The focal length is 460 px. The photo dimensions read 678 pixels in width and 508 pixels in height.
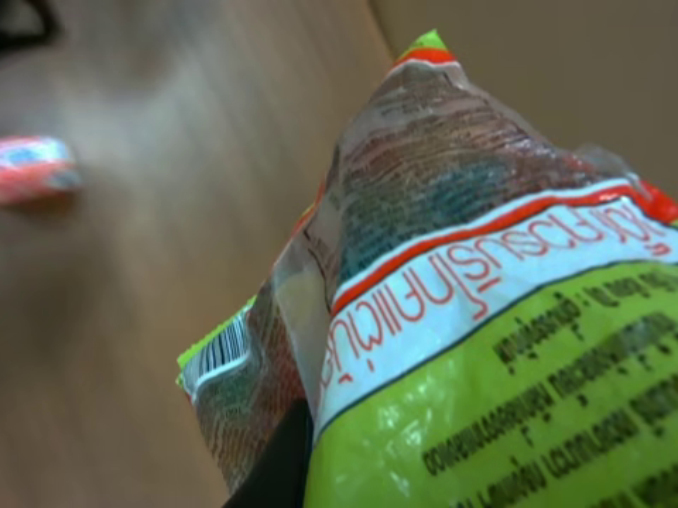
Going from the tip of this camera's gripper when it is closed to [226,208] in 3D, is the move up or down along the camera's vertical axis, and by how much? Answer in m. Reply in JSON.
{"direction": "up", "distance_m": 0.080}

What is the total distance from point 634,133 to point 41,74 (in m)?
0.522

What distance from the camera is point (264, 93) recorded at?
50.0cm

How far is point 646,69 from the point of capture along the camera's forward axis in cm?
35.2

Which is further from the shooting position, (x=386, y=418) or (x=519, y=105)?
(x=519, y=105)

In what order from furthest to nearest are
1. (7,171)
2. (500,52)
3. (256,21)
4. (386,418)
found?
1. (256,21)
2. (500,52)
3. (7,171)
4. (386,418)

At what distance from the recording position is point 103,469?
0.368 metres

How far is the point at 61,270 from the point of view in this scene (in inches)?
15.21

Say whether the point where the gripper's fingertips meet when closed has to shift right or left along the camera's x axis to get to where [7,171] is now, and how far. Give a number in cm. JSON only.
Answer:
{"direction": "left", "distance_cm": 25.2}

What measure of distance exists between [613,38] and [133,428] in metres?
0.506

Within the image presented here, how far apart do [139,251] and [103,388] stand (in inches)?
4.77

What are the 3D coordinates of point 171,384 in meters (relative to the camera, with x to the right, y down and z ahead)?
(-0.147, 0.115, 0.401)

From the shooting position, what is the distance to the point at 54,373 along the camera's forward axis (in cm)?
36.9

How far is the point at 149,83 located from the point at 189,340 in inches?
10.12

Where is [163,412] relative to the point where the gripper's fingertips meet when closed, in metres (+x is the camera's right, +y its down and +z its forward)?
(-0.151, 0.103, 0.299)

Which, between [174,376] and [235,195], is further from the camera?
[235,195]

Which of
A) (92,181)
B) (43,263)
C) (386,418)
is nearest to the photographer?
(386,418)

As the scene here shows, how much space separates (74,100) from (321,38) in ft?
0.927

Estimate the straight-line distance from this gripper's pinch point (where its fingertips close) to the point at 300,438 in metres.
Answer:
0.022

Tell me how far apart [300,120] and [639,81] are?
1.039 feet

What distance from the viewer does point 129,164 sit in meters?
0.427

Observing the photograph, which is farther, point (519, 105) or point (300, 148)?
point (300, 148)

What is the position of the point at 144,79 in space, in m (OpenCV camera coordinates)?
(-0.193, -0.174, 0.451)

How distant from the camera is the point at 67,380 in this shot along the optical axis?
1.218 ft

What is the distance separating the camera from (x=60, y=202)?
397 millimetres

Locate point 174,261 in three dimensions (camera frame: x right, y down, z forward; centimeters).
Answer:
(-15.3, 0.7, 42.4)

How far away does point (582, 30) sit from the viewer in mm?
381
